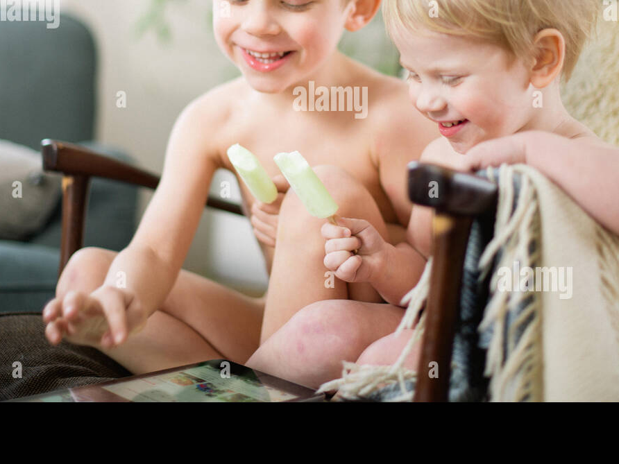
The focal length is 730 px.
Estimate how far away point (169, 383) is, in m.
0.699
